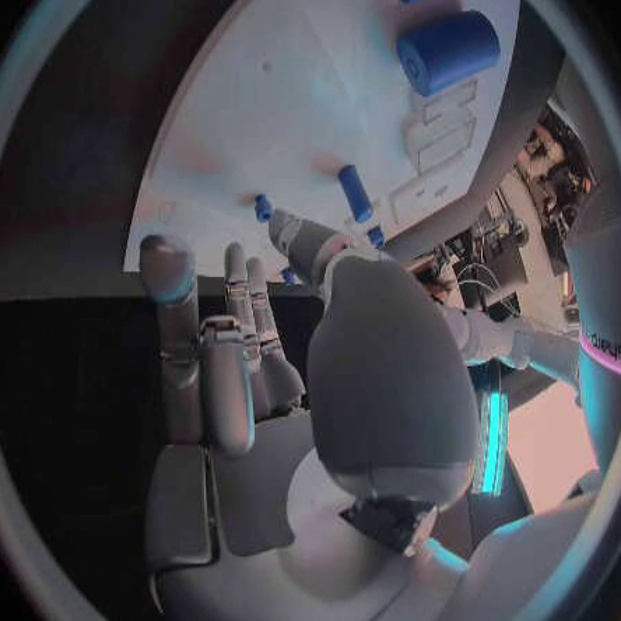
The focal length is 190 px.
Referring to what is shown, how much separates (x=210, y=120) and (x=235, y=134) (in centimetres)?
1.7

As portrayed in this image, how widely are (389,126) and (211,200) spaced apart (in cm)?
14.8

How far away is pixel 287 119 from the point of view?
0.297 feet

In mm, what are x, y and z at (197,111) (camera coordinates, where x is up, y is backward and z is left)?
(81, -64, 57)

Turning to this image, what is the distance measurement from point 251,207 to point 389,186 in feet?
0.52

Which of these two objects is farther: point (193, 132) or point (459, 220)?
point (459, 220)

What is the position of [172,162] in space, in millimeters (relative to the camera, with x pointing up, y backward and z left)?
(70, -80, 82)

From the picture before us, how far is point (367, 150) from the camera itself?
0.13 metres

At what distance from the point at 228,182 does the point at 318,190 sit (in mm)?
82

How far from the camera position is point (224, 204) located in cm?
13.1

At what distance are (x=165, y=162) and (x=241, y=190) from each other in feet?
0.19

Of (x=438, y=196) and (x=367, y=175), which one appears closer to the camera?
(x=367, y=175)

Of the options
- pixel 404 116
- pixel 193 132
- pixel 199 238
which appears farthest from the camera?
pixel 199 238

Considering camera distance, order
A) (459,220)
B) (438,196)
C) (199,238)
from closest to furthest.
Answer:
(199,238), (438,196), (459,220)

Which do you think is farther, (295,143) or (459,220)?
(459,220)

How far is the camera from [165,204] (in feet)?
0.34

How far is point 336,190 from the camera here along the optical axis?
0.17m

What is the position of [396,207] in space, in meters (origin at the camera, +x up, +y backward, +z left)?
(0.115, -0.234, -0.122)

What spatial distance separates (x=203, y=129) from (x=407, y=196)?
0.24 m

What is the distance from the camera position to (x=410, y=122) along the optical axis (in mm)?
113

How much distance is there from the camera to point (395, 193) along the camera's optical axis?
205 millimetres

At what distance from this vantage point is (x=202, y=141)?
0.08m

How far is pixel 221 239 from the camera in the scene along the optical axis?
0.17 metres
